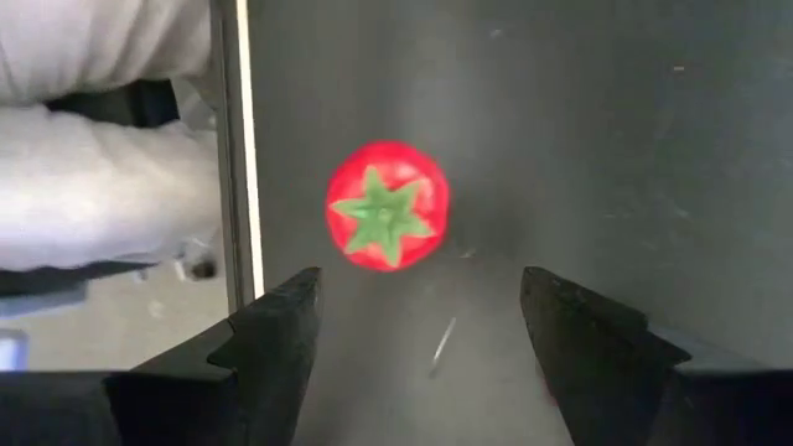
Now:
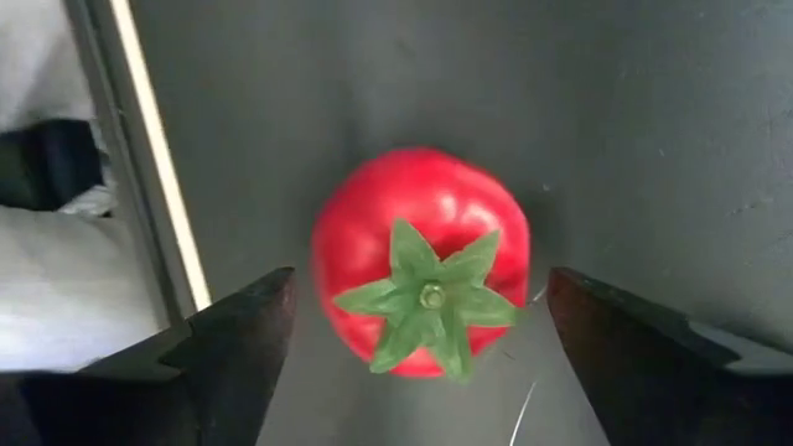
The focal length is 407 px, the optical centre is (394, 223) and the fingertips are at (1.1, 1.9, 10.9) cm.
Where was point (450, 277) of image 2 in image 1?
[393, 203]
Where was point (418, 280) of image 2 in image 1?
[377, 203]
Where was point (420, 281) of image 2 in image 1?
[379, 205]
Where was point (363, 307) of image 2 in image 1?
[347, 211]
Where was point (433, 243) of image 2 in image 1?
[387, 183]
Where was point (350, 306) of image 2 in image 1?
[340, 209]
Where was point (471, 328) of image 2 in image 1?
[402, 237]
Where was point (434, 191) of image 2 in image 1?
[395, 161]
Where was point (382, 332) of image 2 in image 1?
[355, 228]
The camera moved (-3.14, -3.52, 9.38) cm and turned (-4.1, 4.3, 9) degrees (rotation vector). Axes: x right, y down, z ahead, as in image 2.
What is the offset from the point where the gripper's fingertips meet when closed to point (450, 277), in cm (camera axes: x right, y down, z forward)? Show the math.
Same point in image 1: (393, 203)
Lens distortion: small
Corrected for the turn = (393, 203) rotated by (4.1, -4.3, -9) degrees = (357, 176)
Disparity in y = 176 - 277 = -101 px
Pixels from centre = 176 - 223 = -47 px
Depth = (focal length * move down - pixels from centre * move ahead) / disparity = (407 * (-3.52) - (-47) * 9.38) / (-101) = (-1432.64 - (-440.86)) / (-101) = -991.78 / (-101) = 9.8 cm
Right of the camera = (x - centre x) * depth / focal length = (450 - 394) * 9.8 / 407 = 1.3 cm
Down from the camera = (y - centre y) * depth / focal length = (277 - 223) * 9.8 / 407 = 1.3 cm
Offset = (right, down, depth) - fingertips = (1.3, 1.3, 9.8) - (1.1, 1.9, 10.9) = (0.2, -0.6, -1.1) cm
Between the fingers? yes
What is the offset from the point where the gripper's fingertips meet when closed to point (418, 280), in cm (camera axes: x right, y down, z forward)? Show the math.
Same point in image 1: (377, 203)
Lens distortion: small
Corrected for the turn = (377, 203) rotated by (4.1, -4.3, -9) degrees = (341, 179)
Disparity in y = 179 - 280 = -101 px
Pixels from centre = 179 - 223 = -44 px
Depth = (focal length * move down - pixels from centre * move ahead) / disparity = (407 * (-3.52) - (-44) * 9.38) / (-101) = (-1432.64 - (-412.72)) / (-101) = -1019.92 / (-101) = 10.1 cm
Right of the camera = (x - centre x) * depth / focal length = (418 - 394) * 10.1 / 407 = 0.6 cm
Down from the camera = (y - centre y) * depth / focal length = (280 - 223) * 10.1 / 407 = 1.4 cm
Offset = (right, down, depth) - fingertips = (0.6, 1.4, 10.1) - (1.1, 1.9, 10.9) = (-0.5, -0.5, -0.8) cm
Between the fingers? yes
